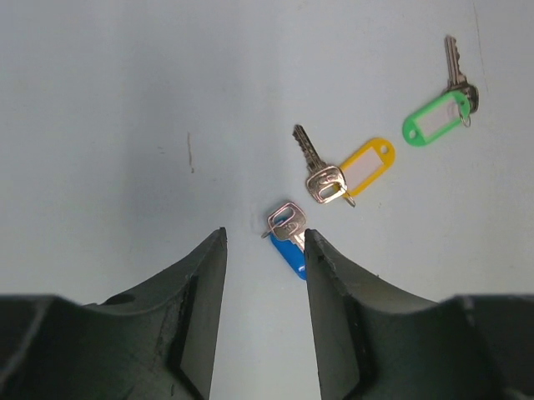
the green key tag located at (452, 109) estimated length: 51 mm
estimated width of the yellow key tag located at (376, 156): 22 mm
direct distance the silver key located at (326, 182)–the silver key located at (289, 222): 36 mm
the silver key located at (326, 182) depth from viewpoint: 216 mm
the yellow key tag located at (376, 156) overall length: 40 mm
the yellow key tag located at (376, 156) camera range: 218 mm
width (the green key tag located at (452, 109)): 23 mm
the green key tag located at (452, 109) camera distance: 220 mm
